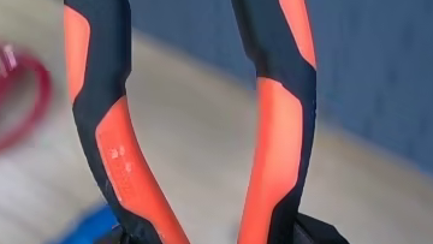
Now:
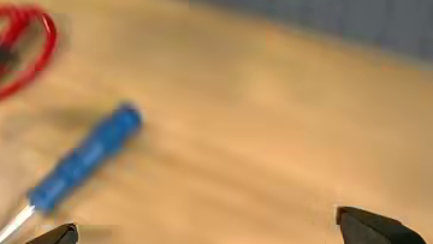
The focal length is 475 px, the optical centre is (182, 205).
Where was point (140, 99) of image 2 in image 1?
hidden
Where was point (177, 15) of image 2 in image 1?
[185, 79]
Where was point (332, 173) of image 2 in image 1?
out of view
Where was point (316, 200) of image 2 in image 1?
out of view
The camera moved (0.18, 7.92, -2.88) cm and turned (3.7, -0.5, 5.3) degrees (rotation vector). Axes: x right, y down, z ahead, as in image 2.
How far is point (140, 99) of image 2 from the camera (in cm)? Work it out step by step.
In image 1: hidden, so can't triangulate
Depth ≈ 33.2 cm
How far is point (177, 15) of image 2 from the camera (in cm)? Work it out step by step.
In image 1: (185, 79)
Lens distortion: small
Without the rotation = (185, 79) rotated by (-3.7, 0.5, -5.3) degrees = (179, 111)
Shift in y = 111 - 15 = 96 px
Pixels from centre = 111 - 205 = -94 px
Depth = (focal length × move down - pixels from centre × move ahead) / shift = (475 × 7.92 - (-94) × (-2.88)) / 96 = (3762 - 270.72) / 96 = 3491.28 / 96 = 36.4 cm
